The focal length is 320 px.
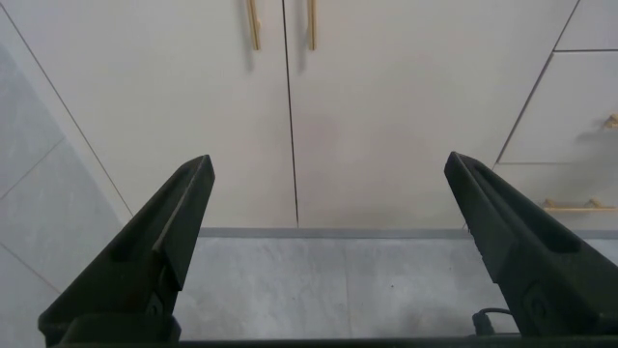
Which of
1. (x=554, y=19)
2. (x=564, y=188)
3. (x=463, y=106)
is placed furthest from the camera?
(x=564, y=188)

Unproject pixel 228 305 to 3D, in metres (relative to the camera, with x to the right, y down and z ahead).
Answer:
(-0.194, 0.309, 0.761)

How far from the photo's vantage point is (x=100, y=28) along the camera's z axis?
1.503 feet

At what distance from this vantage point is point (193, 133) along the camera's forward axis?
587 mm

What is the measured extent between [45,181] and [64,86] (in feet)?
0.62

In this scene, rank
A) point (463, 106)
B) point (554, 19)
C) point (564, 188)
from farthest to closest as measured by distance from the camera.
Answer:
1. point (564, 188)
2. point (463, 106)
3. point (554, 19)

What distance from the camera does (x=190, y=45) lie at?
0.47m

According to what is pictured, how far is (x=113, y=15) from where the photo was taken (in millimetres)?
446

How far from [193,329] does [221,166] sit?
1.288ft

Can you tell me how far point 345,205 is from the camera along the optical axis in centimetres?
72.0

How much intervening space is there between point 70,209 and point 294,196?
18.33 inches

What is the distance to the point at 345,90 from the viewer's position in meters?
0.52

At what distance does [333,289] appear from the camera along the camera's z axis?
30.98 inches

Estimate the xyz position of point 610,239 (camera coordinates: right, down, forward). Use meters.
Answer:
(0.864, 0.169, 0.876)

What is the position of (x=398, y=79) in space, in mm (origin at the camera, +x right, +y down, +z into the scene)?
(146, -161, 502)

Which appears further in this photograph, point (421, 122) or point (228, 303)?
point (228, 303)

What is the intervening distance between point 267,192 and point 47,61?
44.6 cm

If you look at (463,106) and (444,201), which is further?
(444,201)

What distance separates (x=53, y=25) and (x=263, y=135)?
35.4cm

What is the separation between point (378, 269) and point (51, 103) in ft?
2.61

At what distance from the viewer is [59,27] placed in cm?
46.0

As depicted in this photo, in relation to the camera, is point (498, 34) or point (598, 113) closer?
point (498, 34)

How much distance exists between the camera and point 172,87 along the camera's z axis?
0.52 metres
